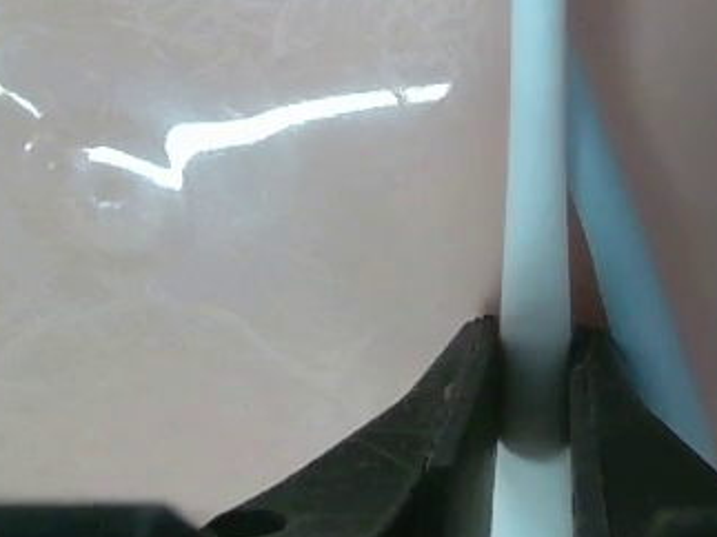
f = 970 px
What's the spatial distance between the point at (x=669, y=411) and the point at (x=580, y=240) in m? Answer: 0.029 metres
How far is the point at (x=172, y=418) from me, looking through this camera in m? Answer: 0.172 metres
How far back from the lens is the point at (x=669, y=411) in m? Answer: 0.140 metres
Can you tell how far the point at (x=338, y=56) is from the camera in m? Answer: 0.133 metres
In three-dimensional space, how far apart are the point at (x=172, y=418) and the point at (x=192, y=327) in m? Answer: 0.019 metres
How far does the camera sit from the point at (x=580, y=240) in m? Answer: 0.137 metres
